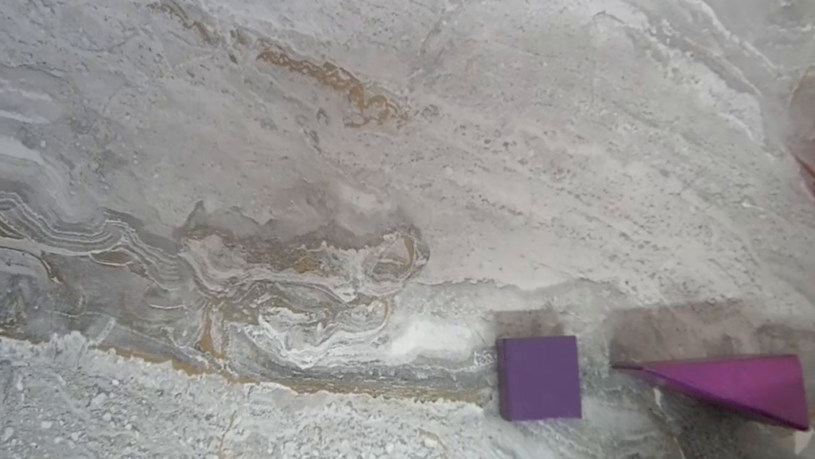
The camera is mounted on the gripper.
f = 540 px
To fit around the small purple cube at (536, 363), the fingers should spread 0.031 metres.
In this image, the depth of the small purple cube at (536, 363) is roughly 0.206 metres.
